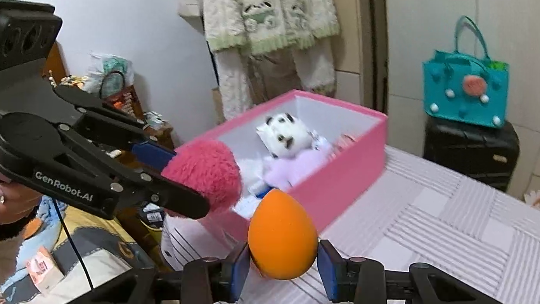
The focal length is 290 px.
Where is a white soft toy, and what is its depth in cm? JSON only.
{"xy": [283, 133], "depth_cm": 44.0}
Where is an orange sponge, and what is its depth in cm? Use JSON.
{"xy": [281, 231], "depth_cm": 13.3}
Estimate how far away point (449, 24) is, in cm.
79.0
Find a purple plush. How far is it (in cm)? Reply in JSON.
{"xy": [283, 172], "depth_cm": 44.6}
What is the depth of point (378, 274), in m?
0.089
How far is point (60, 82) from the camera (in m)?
0.940
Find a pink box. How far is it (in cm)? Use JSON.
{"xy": [335, 186], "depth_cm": 37.7}
